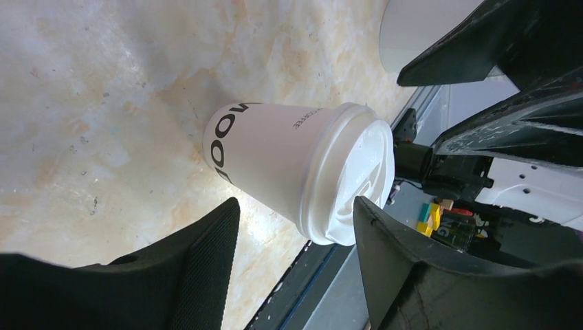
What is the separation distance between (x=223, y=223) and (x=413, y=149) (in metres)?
0.41

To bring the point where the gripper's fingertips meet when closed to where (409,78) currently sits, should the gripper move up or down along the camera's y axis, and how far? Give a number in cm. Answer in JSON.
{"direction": "up", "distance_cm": 7.1}

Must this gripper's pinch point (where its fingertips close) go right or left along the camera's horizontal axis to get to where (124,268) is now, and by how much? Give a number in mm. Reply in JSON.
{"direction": "left", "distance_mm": 35}

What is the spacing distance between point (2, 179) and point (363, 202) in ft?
0.57

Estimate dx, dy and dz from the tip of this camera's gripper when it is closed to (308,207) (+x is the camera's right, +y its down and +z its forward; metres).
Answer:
(0.006, 0.001, -0.004)

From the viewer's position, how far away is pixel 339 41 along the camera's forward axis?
0.33m

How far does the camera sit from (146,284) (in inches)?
2.23

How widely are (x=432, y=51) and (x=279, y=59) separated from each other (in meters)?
0.14

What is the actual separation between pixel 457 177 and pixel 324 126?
0.33m

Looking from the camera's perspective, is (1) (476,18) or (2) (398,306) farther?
(1) (476,18)

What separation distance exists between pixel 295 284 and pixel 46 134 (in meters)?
0.32

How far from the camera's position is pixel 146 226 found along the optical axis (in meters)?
0.21

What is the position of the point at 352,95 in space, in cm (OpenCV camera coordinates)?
(7.1, -8.8, 37.5)

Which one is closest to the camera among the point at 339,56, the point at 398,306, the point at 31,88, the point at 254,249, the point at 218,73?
the point at 398,306

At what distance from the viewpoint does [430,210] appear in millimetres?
812

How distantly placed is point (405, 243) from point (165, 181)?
0.18 metres

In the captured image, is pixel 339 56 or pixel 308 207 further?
pixel 339 56

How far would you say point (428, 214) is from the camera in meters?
0.80

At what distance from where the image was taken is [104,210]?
18.4cm

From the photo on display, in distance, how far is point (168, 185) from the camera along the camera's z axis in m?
0.21

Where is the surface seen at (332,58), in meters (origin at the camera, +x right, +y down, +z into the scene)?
(0.039, -0.116, 0.323)

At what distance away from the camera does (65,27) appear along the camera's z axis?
147mm

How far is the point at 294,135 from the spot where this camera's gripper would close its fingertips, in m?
0.04

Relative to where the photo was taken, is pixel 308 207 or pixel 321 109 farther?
pixel 321 109

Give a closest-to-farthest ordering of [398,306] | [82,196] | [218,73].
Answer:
[398,306] < [82,196] < [218,73]

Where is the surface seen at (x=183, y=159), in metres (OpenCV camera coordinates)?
(-0.082, -0.004, 0.217)

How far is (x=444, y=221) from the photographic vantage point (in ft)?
3.03
